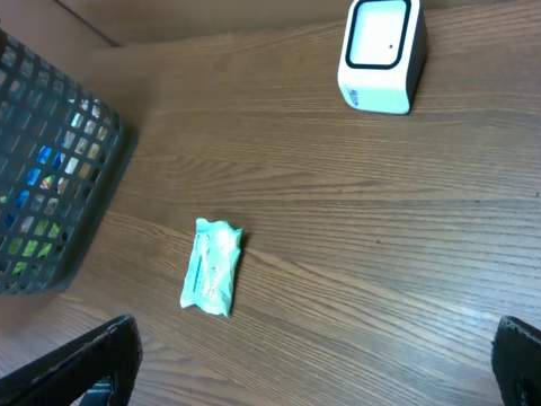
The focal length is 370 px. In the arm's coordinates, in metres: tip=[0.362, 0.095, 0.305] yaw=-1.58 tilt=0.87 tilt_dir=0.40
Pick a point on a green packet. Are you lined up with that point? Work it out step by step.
Green packet: pixel (216, 246)
Going straight down, the gripper lands at: (449, 335)
Gap right in the image ≈ -0.278 m
Gap up in the image ≈ 0.109 m
Image right, in the arm's axes = (cos(yaw), sin(yaw)) = (cos(-1.58), sin(-1.58)) = (-0.009, -1.000)
Image up, in the arm's axes = (-sin(yaw), cos(yaw)) = (1.000, -0.009)
Move = gap right × image right + gap up × image up = -0.278 × (-0.009, -1.000) + 0.109 × (1.000, -0.009) = (0.112, 0.277) m
Target = tip + move = (0.362, 0.095) + (0.112, 0.277) = (0.474, 0.372) m
Length of the move = √(0.112² + 0.277²) = 0.299 m
Lined up (within 0.02 m)? 0.299 ≥ 0.02, so no
